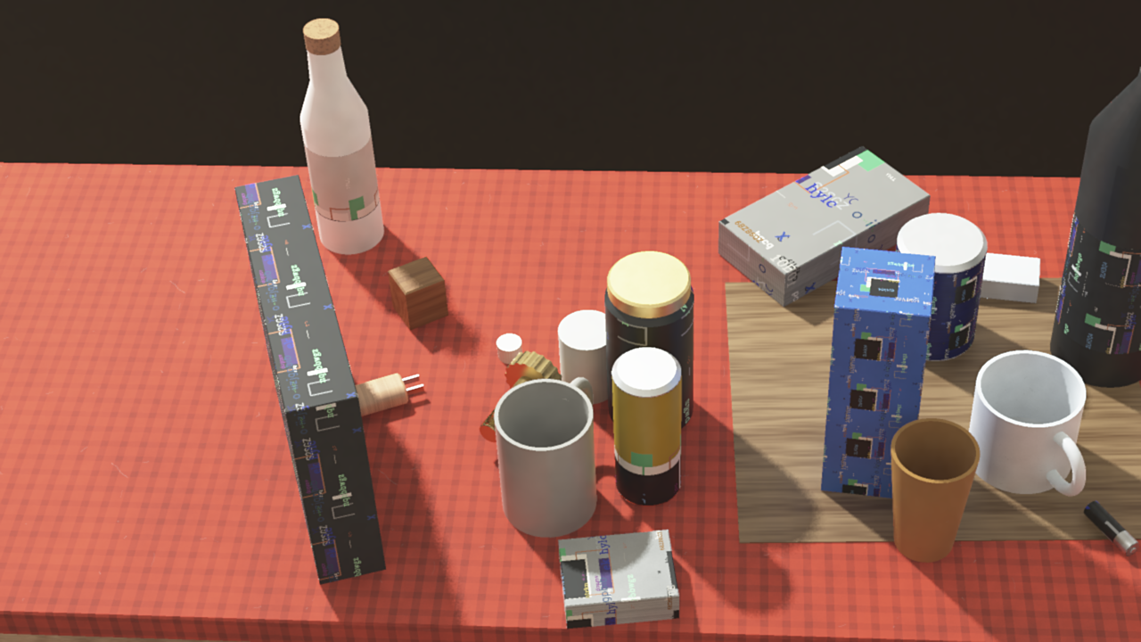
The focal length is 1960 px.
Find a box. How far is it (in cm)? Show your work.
Position in the image: (874, 365)
Opposite edges: (830, 369), (922, 377)
Span in pixels = √((922 − 830)² + (377 − 369)²) = 92 px
Real span ≈ 6.9 cm
Depth = focal length × real span / span in pixels = 1960 × 6.9 / 92 = 147.0 cm
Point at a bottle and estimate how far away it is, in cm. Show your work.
Position in the image: (339, 148)
Opposite edges: (304, 141), (370, 131)
Span in pixels = √((370 − 304)² + (141 − 131)²) = 67 px
Real span ≈ 5.9 cm
Depth = focal length × real span / span in pixels = 1960 × 5.9 / 67 = 172.6 cm
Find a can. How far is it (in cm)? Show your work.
Position in the image: (647, 426)
Opposite edges: (614, 427), (680, 427)
Span in pixels = 680 − 614 = 66 px
Real span ≈ 5.1 cm
Depth = focal length × real span / span in pixels = 1960 × 5.1 / 66 = 151.5 cm
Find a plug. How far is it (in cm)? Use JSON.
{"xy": [385, 392], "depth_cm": 165.0}
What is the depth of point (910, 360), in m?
1.458
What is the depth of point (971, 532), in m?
1.538
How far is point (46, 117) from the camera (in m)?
2.245
